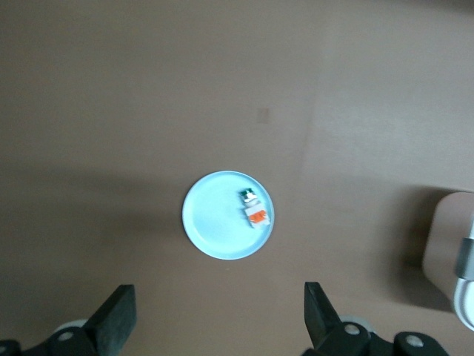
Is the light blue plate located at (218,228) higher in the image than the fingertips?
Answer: Yes.
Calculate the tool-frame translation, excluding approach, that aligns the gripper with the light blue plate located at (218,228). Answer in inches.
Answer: 1.4 in to the left, then 2.9 in down.
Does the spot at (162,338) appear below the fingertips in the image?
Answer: Yes.
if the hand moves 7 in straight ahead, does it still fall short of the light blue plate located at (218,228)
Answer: Yes.
